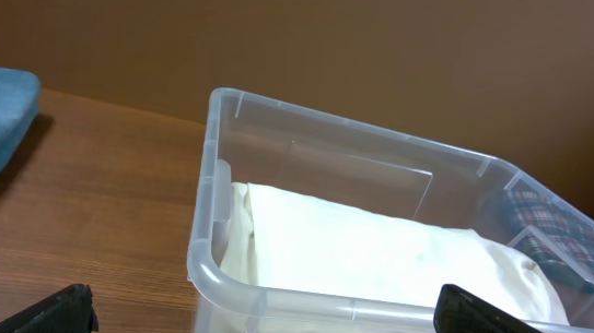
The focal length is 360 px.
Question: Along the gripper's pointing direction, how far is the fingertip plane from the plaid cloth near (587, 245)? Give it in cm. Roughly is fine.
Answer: 21 cm.

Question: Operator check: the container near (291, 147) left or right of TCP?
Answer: Right.

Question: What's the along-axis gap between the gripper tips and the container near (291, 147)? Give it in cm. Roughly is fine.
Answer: 31 cm.

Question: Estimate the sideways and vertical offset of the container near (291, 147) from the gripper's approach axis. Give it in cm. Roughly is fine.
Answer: Right 3 cm; down 8 cm.

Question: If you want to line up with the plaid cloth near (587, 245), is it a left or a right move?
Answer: Right.

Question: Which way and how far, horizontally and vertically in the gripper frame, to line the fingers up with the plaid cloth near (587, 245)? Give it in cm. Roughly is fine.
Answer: Right 31 cm; down 14 cm.

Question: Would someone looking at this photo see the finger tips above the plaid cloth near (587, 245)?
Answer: No.

